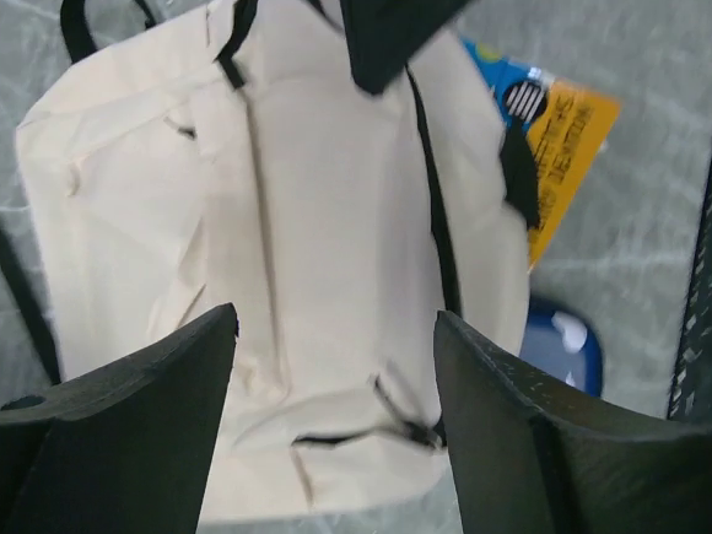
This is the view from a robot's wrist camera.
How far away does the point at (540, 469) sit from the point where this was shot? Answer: about 2.6 inches
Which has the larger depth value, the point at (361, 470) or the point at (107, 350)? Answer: the point at (107, 350)
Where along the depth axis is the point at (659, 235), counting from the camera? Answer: about 13.4 inches
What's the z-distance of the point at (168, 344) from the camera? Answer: about 4.3 inches
